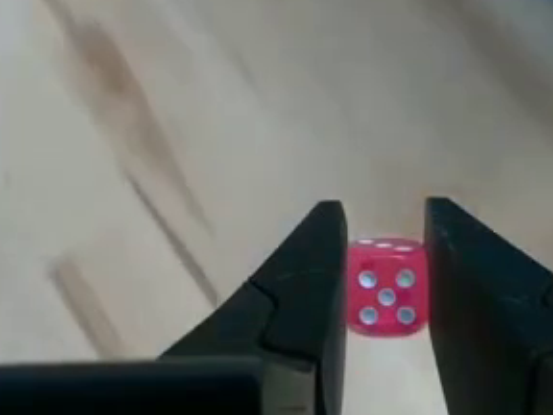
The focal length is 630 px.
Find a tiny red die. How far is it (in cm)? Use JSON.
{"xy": [388, 289], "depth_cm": 10.1}
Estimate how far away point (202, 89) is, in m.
0.216
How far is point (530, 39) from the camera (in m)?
0.201
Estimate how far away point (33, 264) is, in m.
0.218
